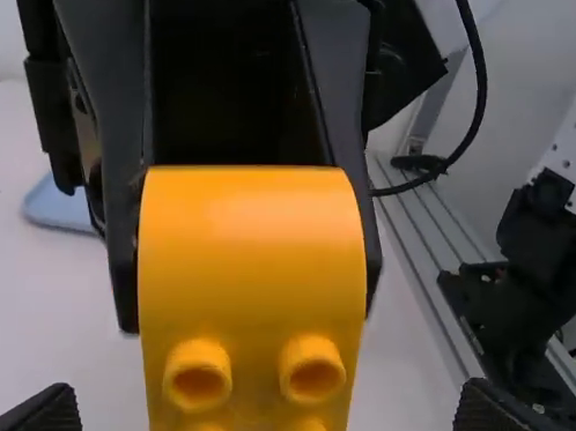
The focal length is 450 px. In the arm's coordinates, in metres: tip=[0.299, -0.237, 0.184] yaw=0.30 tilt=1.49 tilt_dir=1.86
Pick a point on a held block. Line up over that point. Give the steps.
Held block: pixel (251, 251)
Going straight down, the gripper lands at: (269, 406)
Error right in the image ≈ -0.011 m
Error up in the image ≈ -0.010 m (measured parallel to the ground, though from here the point appears above the landing spot)
Image right, in the arm's axes = (cos(yaw), sin(yaw)) = (cos(0.30), sin(0.30)) = (0.955, 0.296)
Image up, in the arm's axes = (-sin(yaw), cos(yaw)) = (-0.296, 0.955)
Move = error right × image right + error up × image up = -0.011 × (0.955, 0.296) + (-0.010) × (-0.296, 0.955) = (-0.008, -0.013) m
Goal = tip + move = (0.299, -0.237) + (-0.008, -0.013) = (0.291, -0.250) m
Length of the move = √((-0.008)² + (-0.013)²) = 0.015 m
Lined up before the move (within 0.02 m)? 0.015 < 0.02, so yes
